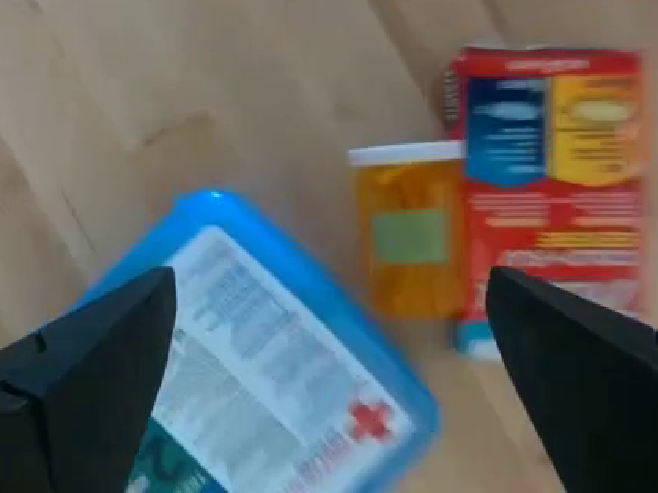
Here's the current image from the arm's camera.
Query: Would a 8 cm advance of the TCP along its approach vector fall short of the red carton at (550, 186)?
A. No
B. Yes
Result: B.
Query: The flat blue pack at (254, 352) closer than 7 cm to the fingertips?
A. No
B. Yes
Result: A.
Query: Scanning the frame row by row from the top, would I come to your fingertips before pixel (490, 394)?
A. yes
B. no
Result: A.
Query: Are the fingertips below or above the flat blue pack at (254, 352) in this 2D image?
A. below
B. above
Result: B.
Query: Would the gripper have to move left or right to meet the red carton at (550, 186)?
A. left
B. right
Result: B.
